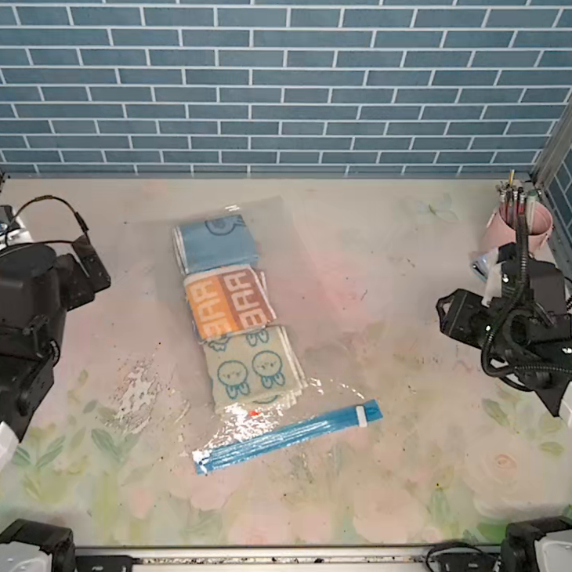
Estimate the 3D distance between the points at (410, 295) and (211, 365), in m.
0.40
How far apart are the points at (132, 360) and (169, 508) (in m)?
0.24
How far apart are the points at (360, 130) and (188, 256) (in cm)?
44.2
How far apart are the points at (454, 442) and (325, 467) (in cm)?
20.4
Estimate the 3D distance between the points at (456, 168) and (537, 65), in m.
0.28
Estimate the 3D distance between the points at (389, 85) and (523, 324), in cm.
58.5
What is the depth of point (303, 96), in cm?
111.4
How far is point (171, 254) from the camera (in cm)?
109.5
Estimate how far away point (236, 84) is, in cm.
109.0
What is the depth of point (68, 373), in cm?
95.5
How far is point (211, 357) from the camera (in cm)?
94.8
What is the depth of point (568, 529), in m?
0.66
